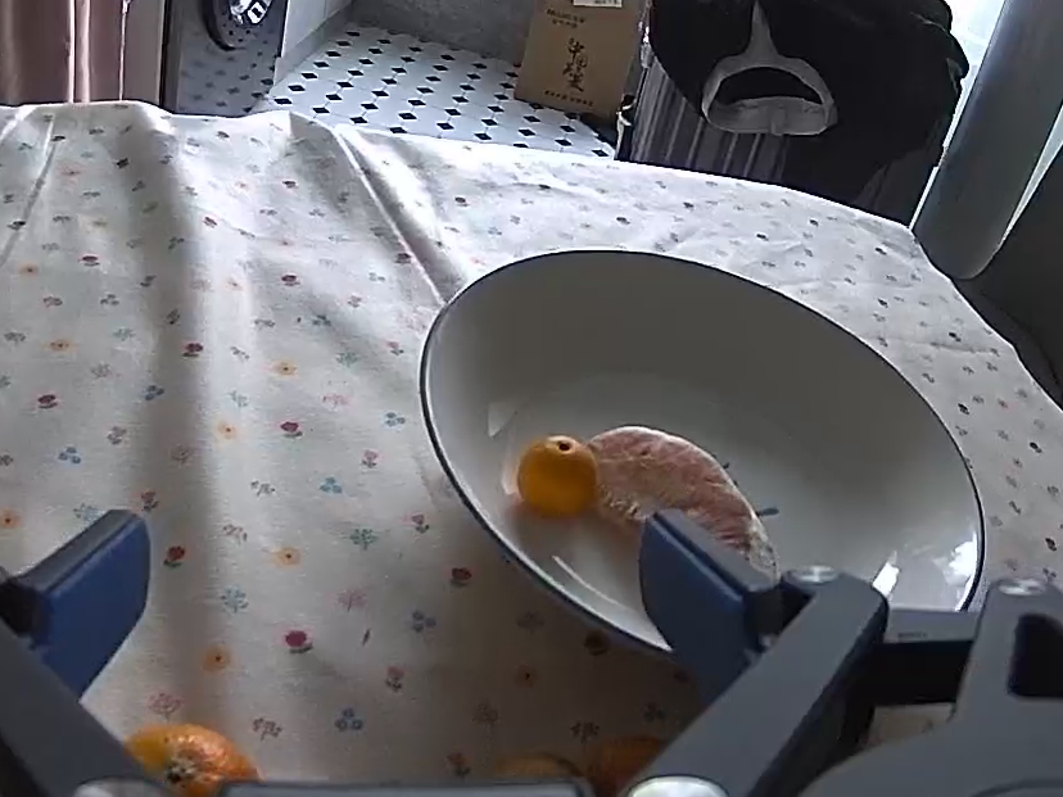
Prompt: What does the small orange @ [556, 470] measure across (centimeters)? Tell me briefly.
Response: In reality, the small orange @ [556, 470] is 2.4 cm wide.

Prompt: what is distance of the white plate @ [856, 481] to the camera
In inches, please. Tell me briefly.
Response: The white plate @ [856, 481] lies at roughly 12.3 in from the camera.

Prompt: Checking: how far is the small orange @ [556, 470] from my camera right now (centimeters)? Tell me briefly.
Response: The small orange @ [556, 470] appears at a camera distance of 27.6 cm.

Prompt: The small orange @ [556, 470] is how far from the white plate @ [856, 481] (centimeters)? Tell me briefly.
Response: The white plate @ [856, 481] and the small orange @ [556, 470] sit about 12.5 cm from each other.

